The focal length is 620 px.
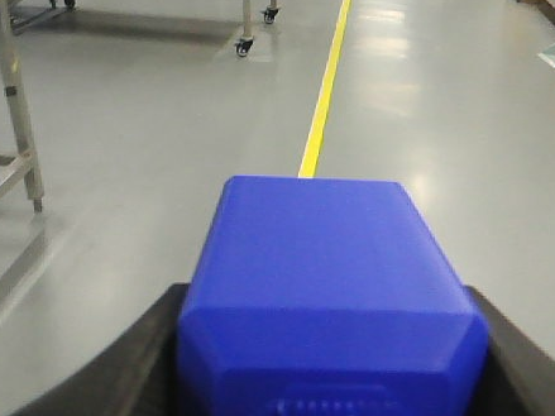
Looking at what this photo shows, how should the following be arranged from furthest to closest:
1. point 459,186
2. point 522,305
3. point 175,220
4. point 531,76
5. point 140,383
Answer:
point 531,76
point 459,186
point 175,220
point 522,305
point 140,383

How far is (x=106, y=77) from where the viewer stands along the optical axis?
123.08 inches

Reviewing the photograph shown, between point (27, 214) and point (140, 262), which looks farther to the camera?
point (27, 214)

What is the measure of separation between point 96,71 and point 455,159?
185.3 cm

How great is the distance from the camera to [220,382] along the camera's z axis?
0.086 metres

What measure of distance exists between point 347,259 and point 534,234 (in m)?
2.007

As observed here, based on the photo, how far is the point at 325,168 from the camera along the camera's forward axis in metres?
2.314

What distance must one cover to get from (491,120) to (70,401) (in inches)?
112.06

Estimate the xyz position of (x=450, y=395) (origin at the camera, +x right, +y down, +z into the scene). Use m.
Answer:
(0.024, 0.026, 0.088)

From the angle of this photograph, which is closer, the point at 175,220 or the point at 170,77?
the point at 175,220

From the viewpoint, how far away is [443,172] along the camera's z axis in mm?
2303

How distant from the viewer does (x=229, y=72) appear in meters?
3.199

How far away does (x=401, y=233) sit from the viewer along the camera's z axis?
116 millimetres

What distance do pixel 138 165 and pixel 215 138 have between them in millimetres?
344

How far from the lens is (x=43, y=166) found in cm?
233.0

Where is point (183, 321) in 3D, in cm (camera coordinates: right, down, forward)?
(-1.4, 1.7, 9.5)

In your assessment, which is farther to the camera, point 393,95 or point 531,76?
point 531,76

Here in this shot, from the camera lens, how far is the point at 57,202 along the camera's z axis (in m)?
2.114

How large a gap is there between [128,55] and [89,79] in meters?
0.379

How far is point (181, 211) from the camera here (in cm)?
205.8

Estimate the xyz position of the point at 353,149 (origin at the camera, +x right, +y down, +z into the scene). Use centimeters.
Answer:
(30.1, -23.0, 245.6)

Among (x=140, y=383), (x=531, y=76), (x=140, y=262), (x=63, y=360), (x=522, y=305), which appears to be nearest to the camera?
(x=140, y=383)

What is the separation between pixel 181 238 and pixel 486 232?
95.0 cm
